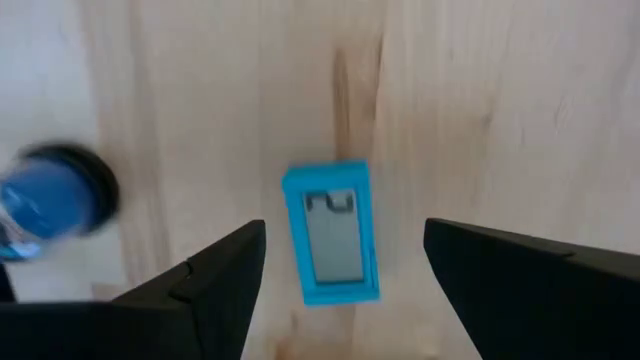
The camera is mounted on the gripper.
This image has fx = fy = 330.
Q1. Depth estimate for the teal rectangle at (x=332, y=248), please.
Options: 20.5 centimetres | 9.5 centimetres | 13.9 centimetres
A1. 13.9 centimetres

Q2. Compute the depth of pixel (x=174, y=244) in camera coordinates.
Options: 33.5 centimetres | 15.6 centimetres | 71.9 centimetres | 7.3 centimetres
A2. 15.6 centimetres

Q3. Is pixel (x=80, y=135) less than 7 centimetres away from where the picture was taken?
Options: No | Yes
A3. No

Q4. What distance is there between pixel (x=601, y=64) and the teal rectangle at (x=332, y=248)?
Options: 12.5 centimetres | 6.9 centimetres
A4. 12.5 centimetres

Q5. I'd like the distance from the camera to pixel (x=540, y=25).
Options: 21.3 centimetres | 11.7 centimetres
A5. 11.7 centimetres

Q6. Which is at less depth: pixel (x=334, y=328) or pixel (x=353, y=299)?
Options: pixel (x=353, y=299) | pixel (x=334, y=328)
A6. pixel (x=353, y=299)

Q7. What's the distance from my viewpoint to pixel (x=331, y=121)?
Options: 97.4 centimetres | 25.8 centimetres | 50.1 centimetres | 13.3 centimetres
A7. 13.3 centimetres

